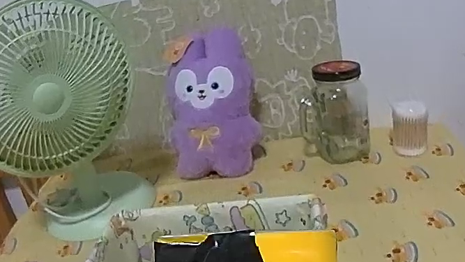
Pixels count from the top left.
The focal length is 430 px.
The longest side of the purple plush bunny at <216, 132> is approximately 22.5 cm.
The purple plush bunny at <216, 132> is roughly 11.8 cm across.
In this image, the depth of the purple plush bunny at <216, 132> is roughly 62.2 cm.
